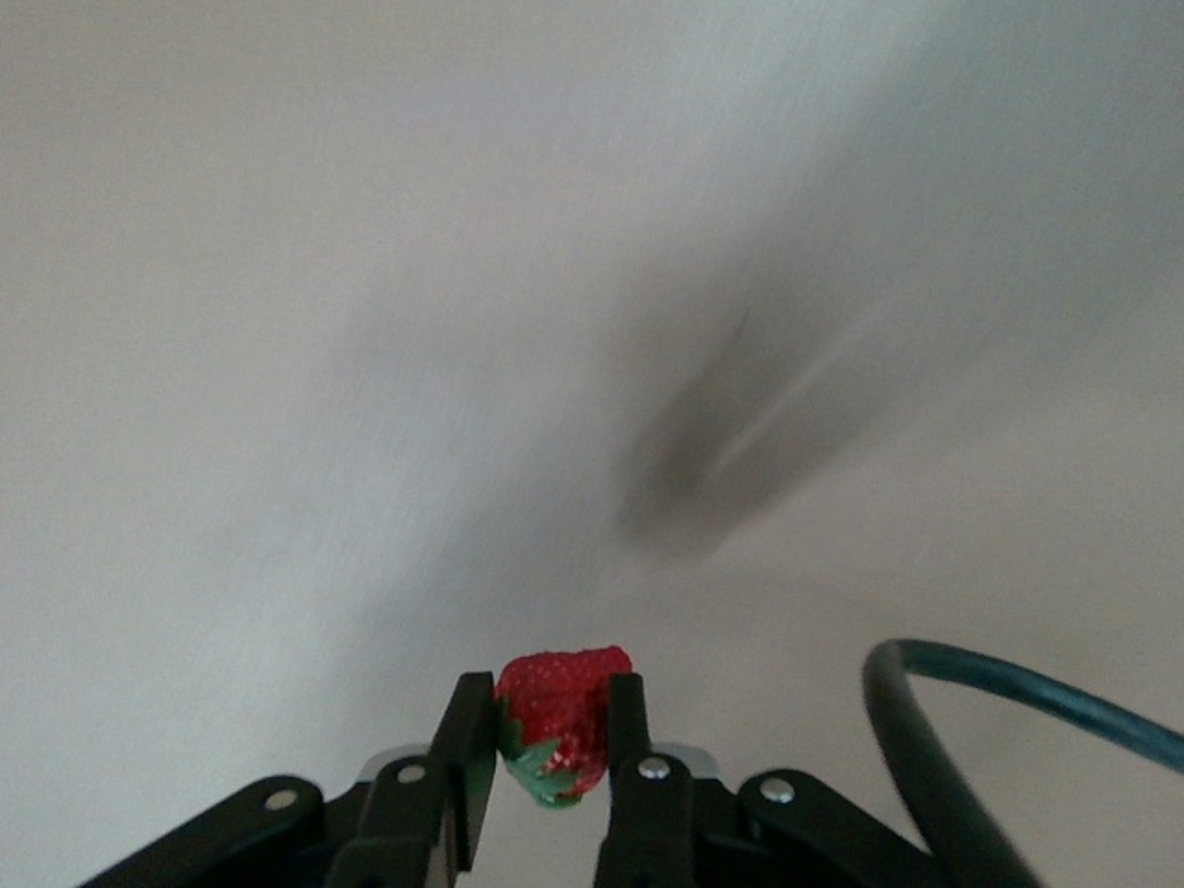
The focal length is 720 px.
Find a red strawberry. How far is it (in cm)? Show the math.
Location: (552, 694)
Endpoints: (562, 653), (572, 803)
Apparent size = sqrt((572 - 562)**2 + (803 - 653)**2) = 150 px
Physical size ~ 3.1 cm
Distance = focal length * physical size / apparent size = 720 * 3.1 / 150 = 14.9 cm
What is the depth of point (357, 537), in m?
0.233
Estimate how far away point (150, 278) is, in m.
0.210
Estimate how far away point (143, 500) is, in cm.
23.7
